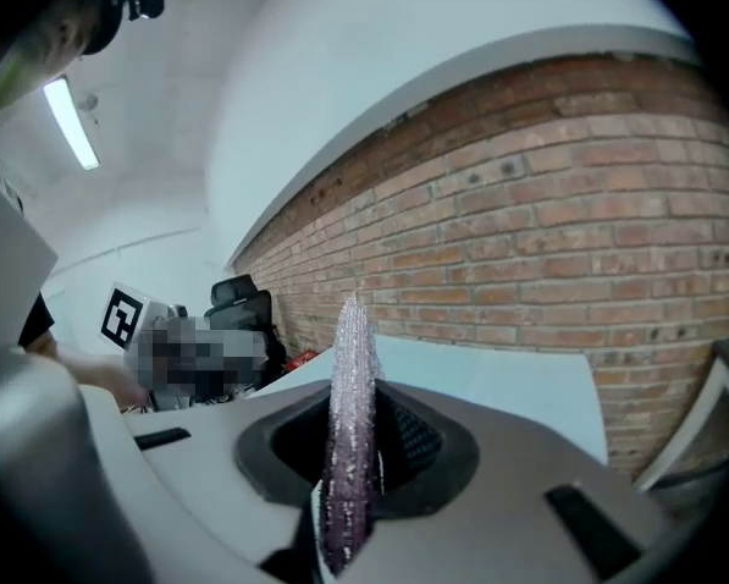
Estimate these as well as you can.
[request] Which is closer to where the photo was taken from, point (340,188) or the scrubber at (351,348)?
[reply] The scrubber at (351,348) is closer.
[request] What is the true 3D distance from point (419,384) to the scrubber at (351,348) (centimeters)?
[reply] Best guess: 39.0 centimeters.
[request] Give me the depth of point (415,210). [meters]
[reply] The depth is 0.497 meters.
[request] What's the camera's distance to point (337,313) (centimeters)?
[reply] 88.9 centimeters, roughly.
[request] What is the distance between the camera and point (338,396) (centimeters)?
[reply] Estimated at 7.6 centimeters.
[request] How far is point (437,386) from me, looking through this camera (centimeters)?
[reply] Point (437,386) sits about 38.2 centimeters away.
